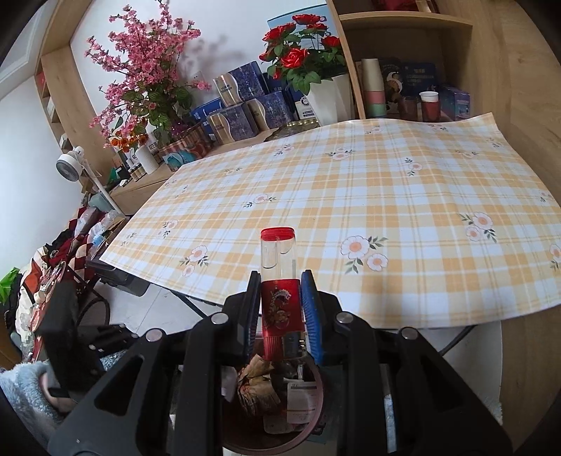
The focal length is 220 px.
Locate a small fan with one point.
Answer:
(70,165)

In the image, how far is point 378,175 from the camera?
37.2 cm

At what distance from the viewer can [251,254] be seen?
1.075 ft

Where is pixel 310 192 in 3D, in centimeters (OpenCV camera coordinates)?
(5.4, -6.0, 39.9)

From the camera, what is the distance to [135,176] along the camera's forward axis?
1.264m

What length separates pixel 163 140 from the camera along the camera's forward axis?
1.121m

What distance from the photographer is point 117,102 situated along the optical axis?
0.785 meters

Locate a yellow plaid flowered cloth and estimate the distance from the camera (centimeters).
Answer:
[386, 210], 30.2 centimeters

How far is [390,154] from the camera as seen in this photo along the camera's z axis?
0.414 meters

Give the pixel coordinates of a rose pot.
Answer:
[326,95]

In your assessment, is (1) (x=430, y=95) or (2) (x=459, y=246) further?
(1) (x=430, y=95)

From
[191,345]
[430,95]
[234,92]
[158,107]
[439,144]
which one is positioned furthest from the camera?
[158,107]

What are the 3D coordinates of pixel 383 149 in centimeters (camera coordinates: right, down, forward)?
(23.7, -17.5, 43.8)

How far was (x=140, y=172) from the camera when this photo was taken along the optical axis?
49.71 inches

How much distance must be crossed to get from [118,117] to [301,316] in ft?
4.551

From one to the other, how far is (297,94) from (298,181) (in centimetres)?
59.9

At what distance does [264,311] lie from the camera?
4.37 inches

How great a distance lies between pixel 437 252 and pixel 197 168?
779mm

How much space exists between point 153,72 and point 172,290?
1061 millimetres

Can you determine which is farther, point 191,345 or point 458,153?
point 458,153
